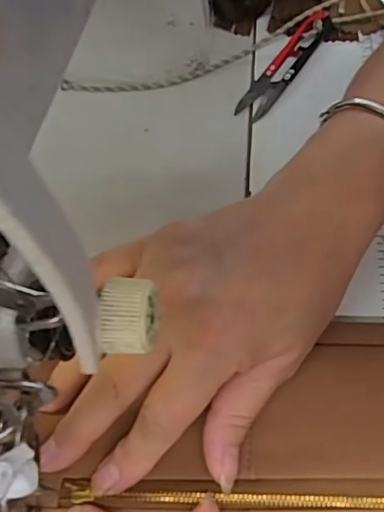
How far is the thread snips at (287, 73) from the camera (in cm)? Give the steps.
Edge pixels: (320, 10), (239, 115)
Physical span ≈ 8.9 cm
Span in pixels = √((320 − 239)² + (115 − 10)²) = 133 px
Focal length ≈ 550 px
Distance = focal length × physical span / span in pixels = 550 × 8.9 / 133 = 36.8 cm
